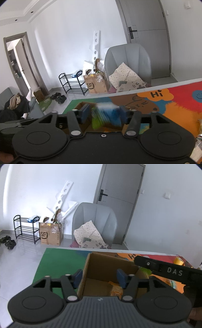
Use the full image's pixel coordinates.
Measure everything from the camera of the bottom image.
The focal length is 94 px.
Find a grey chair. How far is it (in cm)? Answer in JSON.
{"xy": [94, 220], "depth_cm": 98.9}
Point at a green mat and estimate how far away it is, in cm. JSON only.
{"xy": [60, 262], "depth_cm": 33.2}
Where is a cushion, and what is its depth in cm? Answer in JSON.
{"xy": [88, 234], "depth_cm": 93.4}
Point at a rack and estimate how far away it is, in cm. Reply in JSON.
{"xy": [25, 229], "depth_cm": 154.4}
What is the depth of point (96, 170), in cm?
127.9
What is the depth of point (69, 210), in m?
1.48
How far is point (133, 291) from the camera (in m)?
0.07
